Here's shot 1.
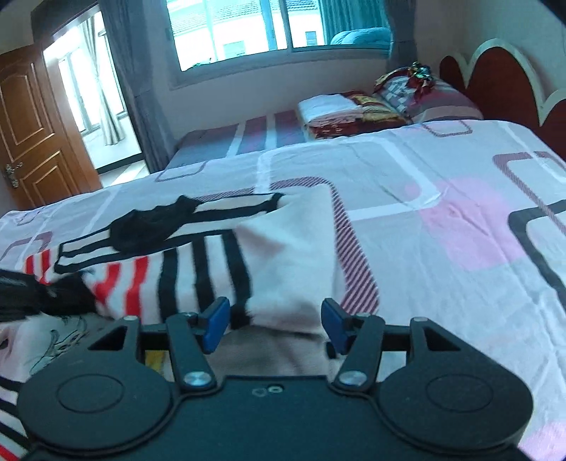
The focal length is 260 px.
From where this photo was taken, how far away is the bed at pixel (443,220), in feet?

0.9

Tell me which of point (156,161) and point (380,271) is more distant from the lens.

point (156,161)

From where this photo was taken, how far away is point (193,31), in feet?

5.0

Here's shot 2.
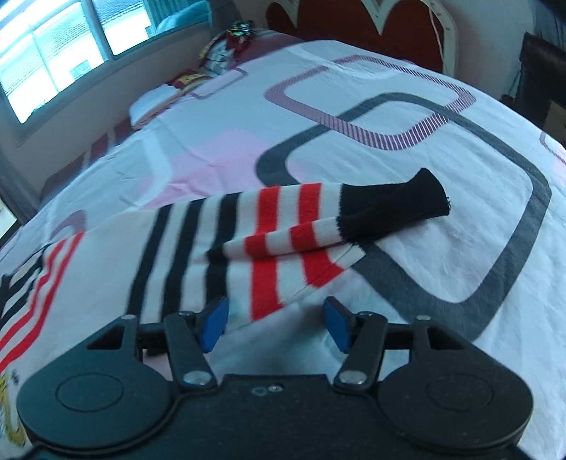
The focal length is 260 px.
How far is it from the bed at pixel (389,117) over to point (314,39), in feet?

4.7

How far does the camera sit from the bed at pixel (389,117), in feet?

0.9

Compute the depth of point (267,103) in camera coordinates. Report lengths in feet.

1.1

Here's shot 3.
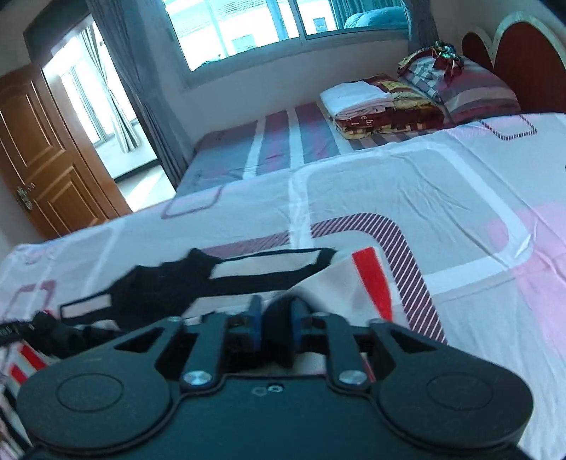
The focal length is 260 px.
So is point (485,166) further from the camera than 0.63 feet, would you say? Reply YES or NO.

YES.

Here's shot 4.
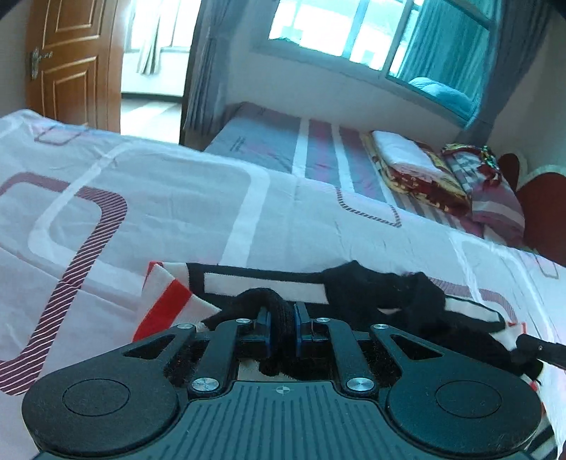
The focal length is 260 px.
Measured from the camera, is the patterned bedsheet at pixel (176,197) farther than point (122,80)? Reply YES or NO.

NO.

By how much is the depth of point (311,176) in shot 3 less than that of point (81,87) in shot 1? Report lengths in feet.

7.0

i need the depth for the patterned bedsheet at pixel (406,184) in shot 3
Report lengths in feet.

0.9

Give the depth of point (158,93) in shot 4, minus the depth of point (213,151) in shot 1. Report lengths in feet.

4.4

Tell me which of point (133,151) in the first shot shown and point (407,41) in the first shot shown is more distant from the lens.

point (133,151) in the first shot shown

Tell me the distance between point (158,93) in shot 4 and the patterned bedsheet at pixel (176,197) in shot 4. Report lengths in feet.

11.1

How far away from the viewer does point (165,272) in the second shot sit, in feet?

0.6

